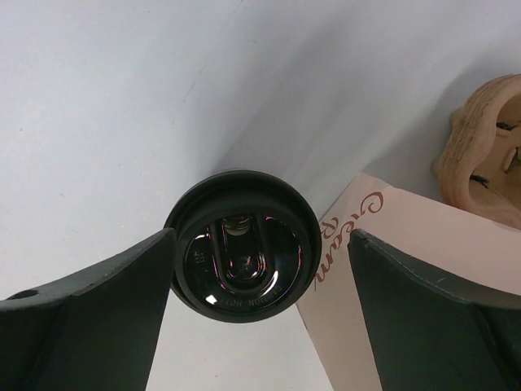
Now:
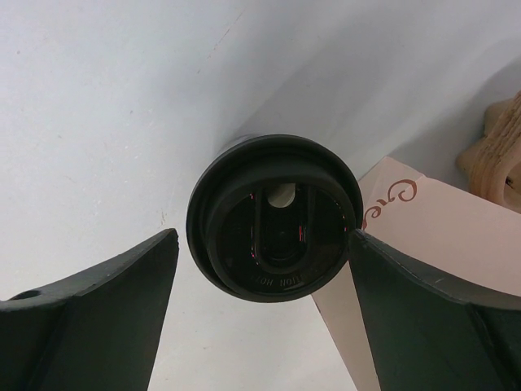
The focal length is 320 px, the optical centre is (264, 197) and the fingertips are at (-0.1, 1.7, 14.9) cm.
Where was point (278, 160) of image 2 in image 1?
[228, 196]
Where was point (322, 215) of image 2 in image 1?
[277, 238]
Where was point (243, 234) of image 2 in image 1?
[206, 261]
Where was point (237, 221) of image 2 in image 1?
[200, 252]
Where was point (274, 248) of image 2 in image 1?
[238, 272]
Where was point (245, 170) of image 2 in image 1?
[201, 208]
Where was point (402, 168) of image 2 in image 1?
[373, 181]
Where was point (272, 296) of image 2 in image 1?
[242, 315]
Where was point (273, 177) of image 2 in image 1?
[226, 210]
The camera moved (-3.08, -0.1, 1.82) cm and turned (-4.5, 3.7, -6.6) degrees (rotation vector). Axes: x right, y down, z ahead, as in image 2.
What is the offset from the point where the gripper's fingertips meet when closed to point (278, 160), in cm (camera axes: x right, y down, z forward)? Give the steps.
Match in image 1: (228, 196)
Lens distortion: small
Corrected for the turn = (228, 196) rotated by (4.5, -3.7, 6.6) degrees = (209, 165)
Disparity in x = 209 - 278 = -69 px
Pixels from centre = 209 - 264 = -55 px
Depth = (focal length × move right - pixels from centre × move ahead) / disparity = (320 × (-3.08) - (-55) × 1.82) / (-69) = (-985.6 - (-100.1)) / (-69) = -885.5 / (-69) = 12.8 cm
Right of the camera = (x - centre x) × depth / focal length = (278 - 264) × 12.8 / 320 = 0.6 cm
Down from the camera = (y - centre y) × depth / focal length = (160 - 197) × 12.8 / 320 = -1.5 cm
Offset = (right, down, depth) - fingertips = (0.6, -1.5, 12.8) - (-0.1, 1.7, 14.9) = (0.7, -3.2, -2.1) cm
If I closed now, would that point be between the fingertips? no
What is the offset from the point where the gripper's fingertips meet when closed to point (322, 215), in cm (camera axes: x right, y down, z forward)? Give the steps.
Match in image 1: (277, 238)
Lens distortion: small
Corrected for the turn = (277, 238) rotated by (4.5, -3.7, 6.6) degrees = (253, 213)
Disparity in x = 253 - 322 = -69 px
Pixels from centre = 253 - 264 = -11 px
Depth = (focal length × move right - pixels from centre × move ahead) / disparity = (320 × (-3.08) - (-11) × 1.82) / (-69) = (-985.6 - (-20.02)) / (-69) = -965.58 / (-69) = 14.0 cm
Right of the camera = (x - centre x) × depth / focal length = (322 - 264) × 14.0 / 320 = 2.5 cm
Down from the camera = (y - centre y) × depth / focal length = (215 - 197) × 14.0 / 320 = 0.8 cm
Offset = (right, down, depth) - fingertips = (2.5, 0.8, 14.0) - (-0.1, 1.7, 14.9) = (2.6, -0.9, -0.9) cm
If I closed now, would that point be between the fingertips? maybe
